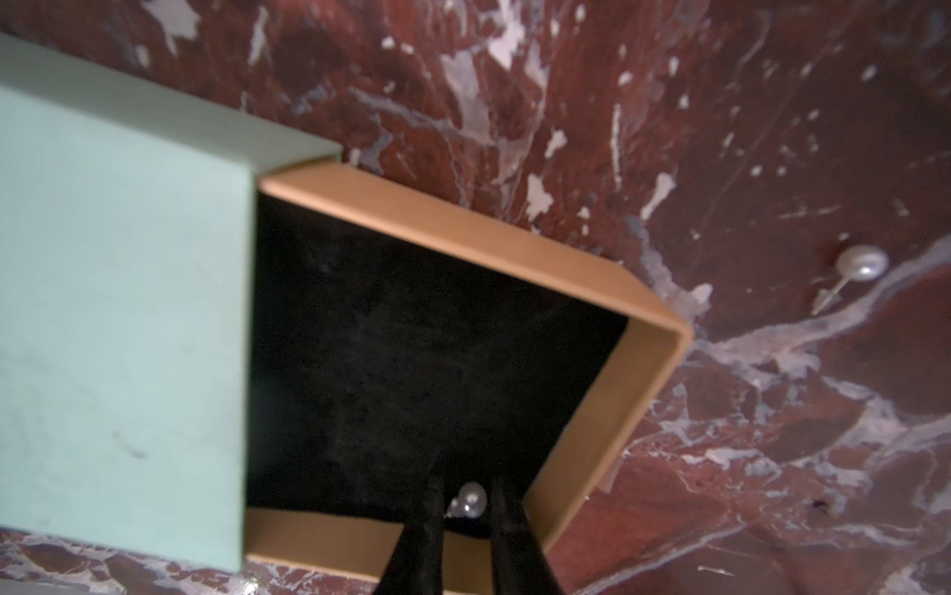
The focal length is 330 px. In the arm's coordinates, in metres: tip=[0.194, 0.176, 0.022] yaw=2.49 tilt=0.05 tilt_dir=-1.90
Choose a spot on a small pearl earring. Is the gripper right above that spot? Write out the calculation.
Small pearl earring: at (471, 499)
Going straight down, the gripper lands at: (467, 490)
Offset right in the picture ≈ 0.001 m
Offset up in the picture ≈ 0.001 m
Picture right, in the arm's axes = (cos(yaw), sin(yaw)) = (cos(2.49), sin(2.49)) = (-0.795, 0.606)
Picture up, in the arm's axes = (-sin(yaw), cos(yaw)) = (-0.606, -0.795)
Move = offset right × picture right + offset up × picture up = 0.001 × (-0.795, 0.606) + 0.001 × (-0.606, -0.795) = (-0.001, 0.000) m
Goal = tip + move = (0.194, 0.176) + (-0.001, 0.000) = (0.193, 0.176) m
Distance to move = √((-0.001)² + 0.000²) = 0.001 m
Lined up (within 0.02 m)? 0.001 < 0.02, so yes
